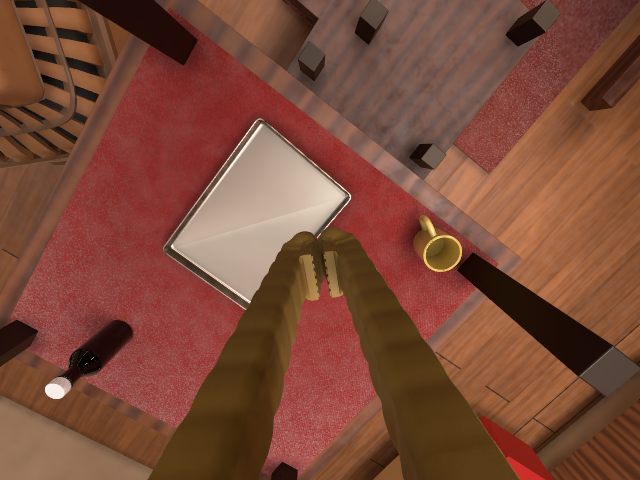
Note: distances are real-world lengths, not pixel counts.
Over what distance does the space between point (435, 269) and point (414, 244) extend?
0.071m

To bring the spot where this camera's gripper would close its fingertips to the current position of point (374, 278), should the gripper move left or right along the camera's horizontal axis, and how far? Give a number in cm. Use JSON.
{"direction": "right", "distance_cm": 2.5}

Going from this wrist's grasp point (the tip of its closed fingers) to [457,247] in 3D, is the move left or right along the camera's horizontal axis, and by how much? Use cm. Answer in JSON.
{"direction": "right", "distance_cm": 25.1}

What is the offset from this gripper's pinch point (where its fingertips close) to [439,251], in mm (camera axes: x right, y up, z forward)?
(243, -10, 406)

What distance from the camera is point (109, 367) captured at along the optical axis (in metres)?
0.719

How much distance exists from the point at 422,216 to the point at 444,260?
0.100 metres

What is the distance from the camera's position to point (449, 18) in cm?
75.4

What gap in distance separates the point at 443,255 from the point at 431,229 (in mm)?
87

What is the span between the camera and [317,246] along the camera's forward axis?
8.83 inches

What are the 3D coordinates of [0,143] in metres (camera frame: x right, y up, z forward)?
(-0.906, 0.274, 0.887)

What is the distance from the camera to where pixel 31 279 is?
65.6cm

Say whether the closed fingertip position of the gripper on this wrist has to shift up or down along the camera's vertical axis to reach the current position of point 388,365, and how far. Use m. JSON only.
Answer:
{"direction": "down", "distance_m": 0.024}

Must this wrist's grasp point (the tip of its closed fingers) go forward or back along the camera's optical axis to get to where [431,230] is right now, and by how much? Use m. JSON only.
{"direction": "forward", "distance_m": 0.330}

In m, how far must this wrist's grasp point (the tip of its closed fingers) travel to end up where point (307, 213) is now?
0.391

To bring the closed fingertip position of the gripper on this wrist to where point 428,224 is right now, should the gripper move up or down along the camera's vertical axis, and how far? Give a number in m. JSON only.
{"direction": "up", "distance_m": 0.041}

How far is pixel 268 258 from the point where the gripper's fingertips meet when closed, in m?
0.425

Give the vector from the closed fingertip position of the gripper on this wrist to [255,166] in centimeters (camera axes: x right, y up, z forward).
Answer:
(-12.3, 15.2, 35.9)

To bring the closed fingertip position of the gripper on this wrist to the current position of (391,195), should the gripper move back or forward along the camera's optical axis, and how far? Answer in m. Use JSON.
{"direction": "forward", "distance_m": 0.379}

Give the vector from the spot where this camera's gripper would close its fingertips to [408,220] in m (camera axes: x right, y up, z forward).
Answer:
(0.176, 0.052, 0.393)

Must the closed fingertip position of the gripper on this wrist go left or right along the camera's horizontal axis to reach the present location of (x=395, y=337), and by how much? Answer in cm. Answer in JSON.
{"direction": "right", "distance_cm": 2.4}
